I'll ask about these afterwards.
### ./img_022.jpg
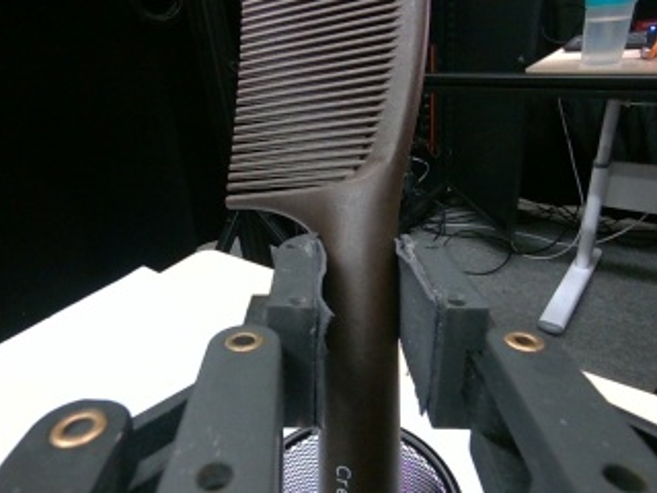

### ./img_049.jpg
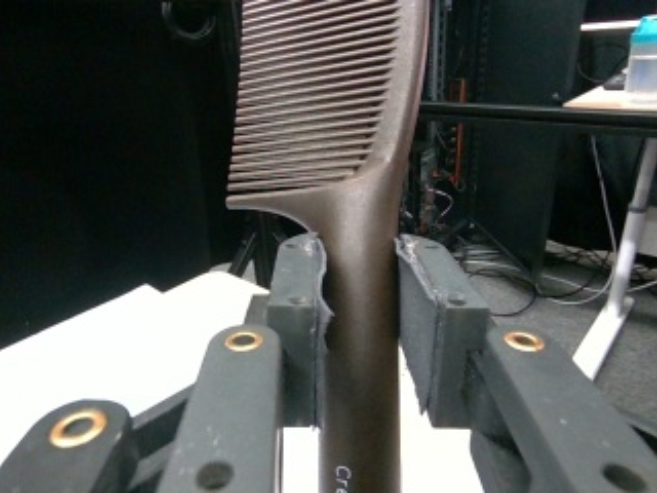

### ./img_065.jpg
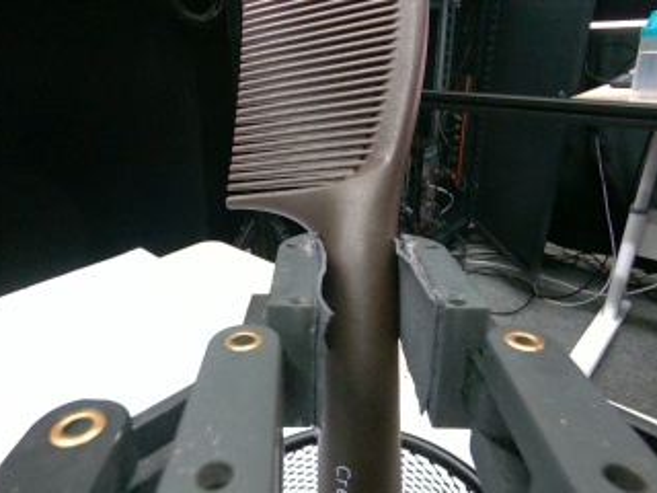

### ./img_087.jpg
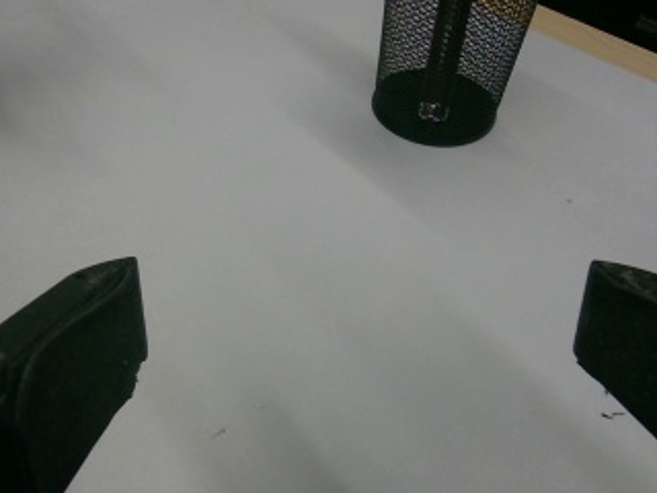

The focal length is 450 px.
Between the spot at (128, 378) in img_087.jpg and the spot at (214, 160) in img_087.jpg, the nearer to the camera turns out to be the spot at (128, 378) in img_087.jpg.
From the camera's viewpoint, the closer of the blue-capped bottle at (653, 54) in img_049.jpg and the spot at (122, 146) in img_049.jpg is the blue-capped bottle at (653, 54) in img_049.jpg.
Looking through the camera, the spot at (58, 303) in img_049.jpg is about 1112 millimetres away.
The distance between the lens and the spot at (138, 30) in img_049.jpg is 1140 millimetres.
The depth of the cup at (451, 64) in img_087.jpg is 239 millimetres.
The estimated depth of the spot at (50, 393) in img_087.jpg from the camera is 59 millimetres.
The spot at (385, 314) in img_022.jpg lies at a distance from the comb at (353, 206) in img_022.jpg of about 24 millimetres.
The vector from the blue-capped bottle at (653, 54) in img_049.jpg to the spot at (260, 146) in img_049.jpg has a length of 1017 millimetres.
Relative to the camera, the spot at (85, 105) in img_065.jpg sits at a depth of 1063 millimetres.
